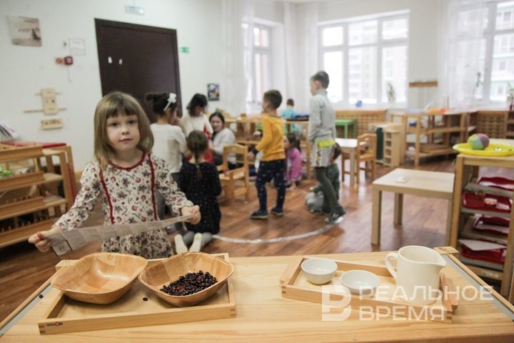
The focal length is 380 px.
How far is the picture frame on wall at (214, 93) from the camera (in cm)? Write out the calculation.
Opposite edges: (213, 82), (213, 101)
True size ~ 31.1 cm
Apparent size = 101 - 82 = 19 px
Distance from the camera = focal length * true size / apparent size = 380 * 31.1 / 19 = 622.0 cm
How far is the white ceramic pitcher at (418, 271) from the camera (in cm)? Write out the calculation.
Opposite edges: (385, 263), (446, 263)
True size ~ 14.6 cm
Apparent size = 446 - 385 = 61 px
Distance from the camera = focal length * true size / apparent size = 380 * 14.6 / 61 = 91.0 cm
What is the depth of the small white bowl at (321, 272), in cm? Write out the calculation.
Opposite edges: (300, 268), (337, 268)
True size ~ 10.4 cm
Apparent size = 337 - 300 = 37 px
Distance from the camera = focal length * true size / apparent size = 380 * 10.4 / 37 = 106.8 cm
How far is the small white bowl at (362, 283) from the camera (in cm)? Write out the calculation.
Opposite edges: (340, 277), (378, 285)
True size ~ 10.4 cm
Apparent size = sqrt((378 - 340)**2 + (285 - 277)**2) = 39 px
Distance from the camera = focal length * true size / apparent size = 380 * 10.4 / 39 = 101.3 cm
